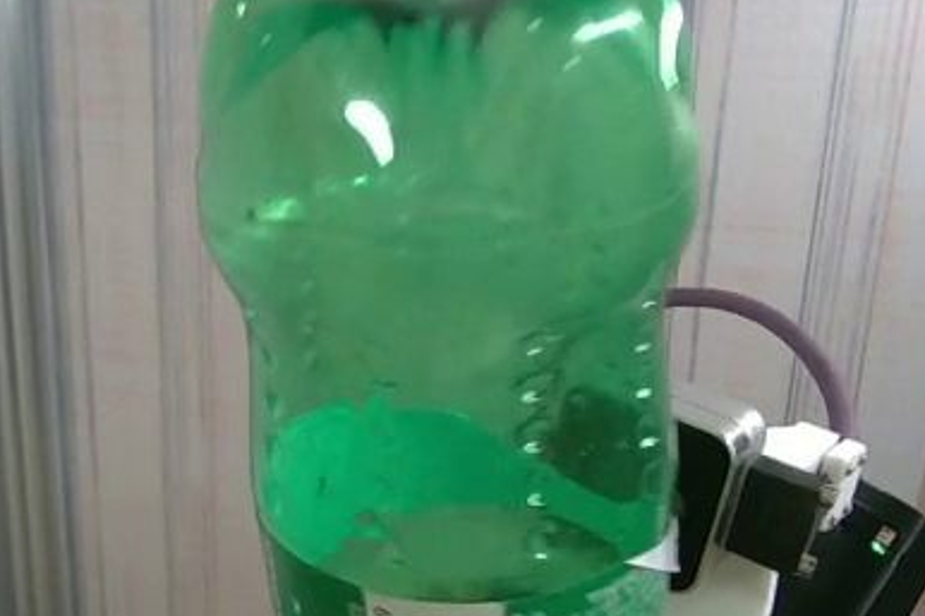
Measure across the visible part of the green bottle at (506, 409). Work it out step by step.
True size ≈ 5.0 cm
Edges: (252, 409), (667, 409)
Size in pixels = 667 - 252 = 415 px
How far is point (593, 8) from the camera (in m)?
0.09
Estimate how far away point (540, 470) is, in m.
0.11
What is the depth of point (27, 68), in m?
0.78
